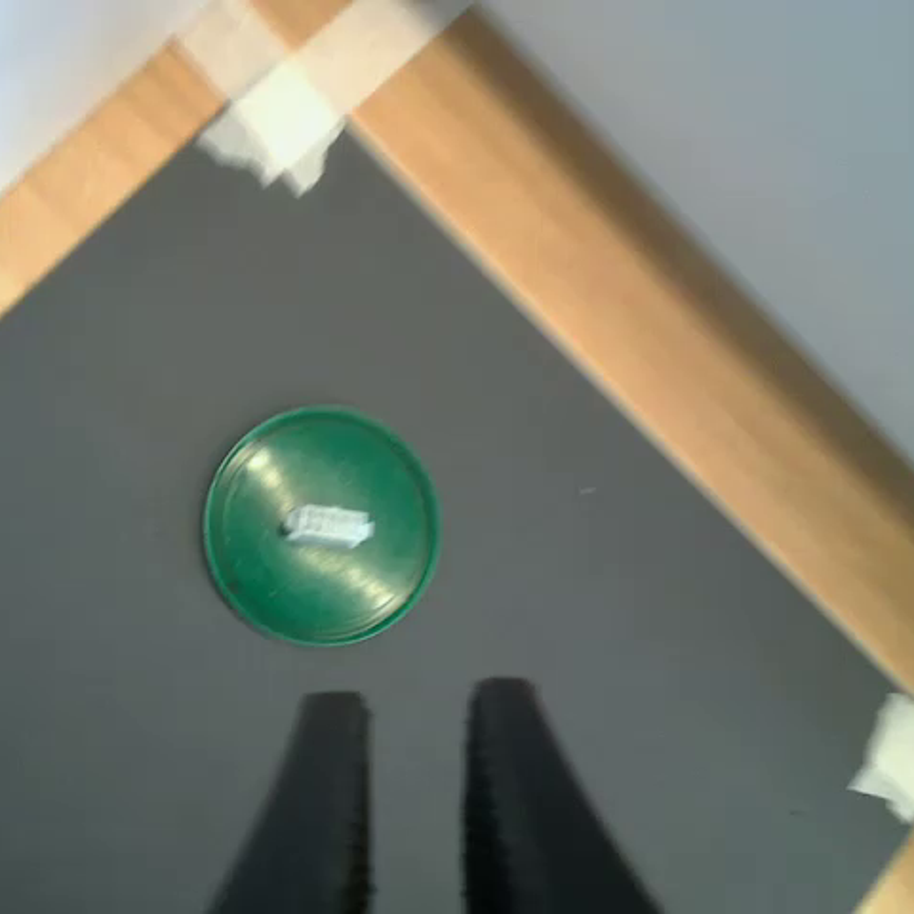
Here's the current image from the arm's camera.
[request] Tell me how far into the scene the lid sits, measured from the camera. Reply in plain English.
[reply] The depth is 404 mm.
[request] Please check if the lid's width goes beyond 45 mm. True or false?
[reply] True
